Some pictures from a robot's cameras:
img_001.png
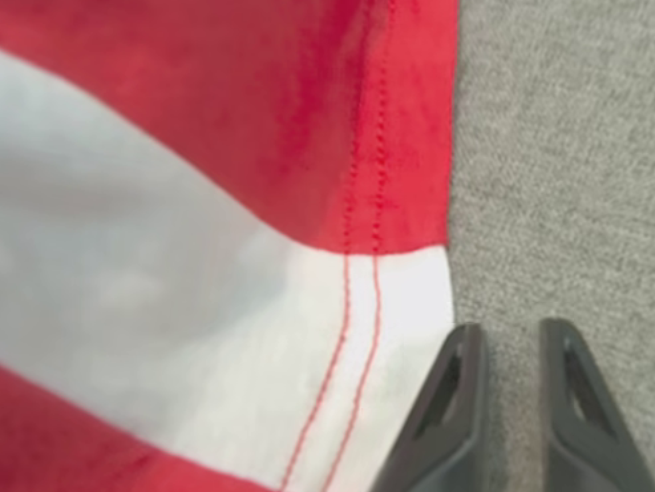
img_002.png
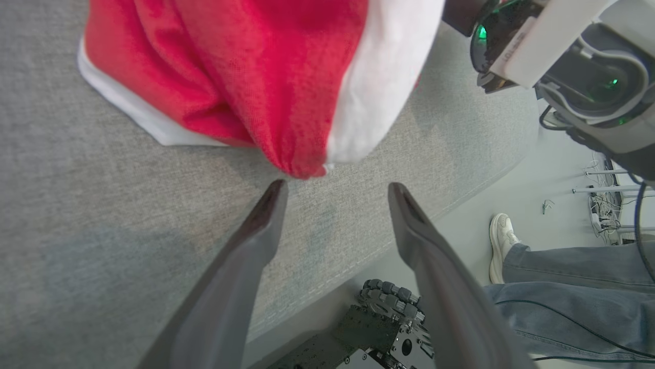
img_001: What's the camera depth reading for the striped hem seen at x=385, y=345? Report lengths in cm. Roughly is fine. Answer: 10 cm
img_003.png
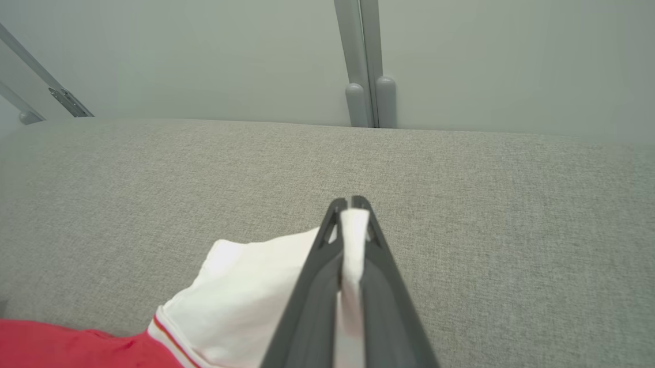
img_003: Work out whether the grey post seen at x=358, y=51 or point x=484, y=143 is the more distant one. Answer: the grey post seen at x=358, y=51
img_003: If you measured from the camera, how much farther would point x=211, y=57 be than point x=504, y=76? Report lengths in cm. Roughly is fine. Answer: 14 cm
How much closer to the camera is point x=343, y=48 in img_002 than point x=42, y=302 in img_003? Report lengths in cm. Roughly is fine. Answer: 17 cm
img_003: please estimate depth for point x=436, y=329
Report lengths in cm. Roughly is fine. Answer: 16 cm
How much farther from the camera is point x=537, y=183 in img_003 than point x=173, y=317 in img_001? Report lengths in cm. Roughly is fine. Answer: 12 cm
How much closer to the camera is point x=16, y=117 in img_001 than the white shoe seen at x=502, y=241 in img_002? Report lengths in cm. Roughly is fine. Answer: 81 cm
